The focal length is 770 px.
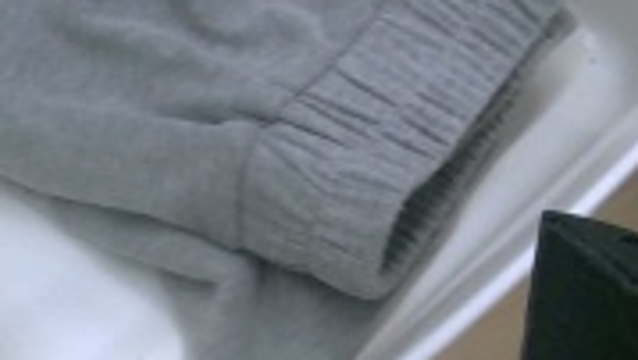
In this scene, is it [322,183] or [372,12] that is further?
[372,12]

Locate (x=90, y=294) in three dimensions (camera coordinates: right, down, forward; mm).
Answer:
(-67, 34, 219)

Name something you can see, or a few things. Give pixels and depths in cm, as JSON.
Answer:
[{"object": "ribbed cuff", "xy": [393, 144], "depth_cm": 21.0}]

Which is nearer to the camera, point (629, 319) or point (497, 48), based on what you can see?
point (629, 319)

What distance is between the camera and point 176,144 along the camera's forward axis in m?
0.203

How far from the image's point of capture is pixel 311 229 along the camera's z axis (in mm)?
198

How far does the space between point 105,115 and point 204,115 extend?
0.028 m

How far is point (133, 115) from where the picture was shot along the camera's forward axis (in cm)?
20.7

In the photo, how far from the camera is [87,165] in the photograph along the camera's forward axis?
0.685 feet

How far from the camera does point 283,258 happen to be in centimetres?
20.7

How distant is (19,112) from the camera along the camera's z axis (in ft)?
0.693

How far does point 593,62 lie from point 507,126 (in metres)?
0.052

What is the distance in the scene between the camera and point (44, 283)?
217 mm

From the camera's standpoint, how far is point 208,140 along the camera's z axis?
0.663ft

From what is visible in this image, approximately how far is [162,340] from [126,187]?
46 mm

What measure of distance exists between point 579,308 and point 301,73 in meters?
0.138

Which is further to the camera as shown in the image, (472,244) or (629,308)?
(472,244)

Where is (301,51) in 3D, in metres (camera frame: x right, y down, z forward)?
(-0.006, -0.037, 0.225)
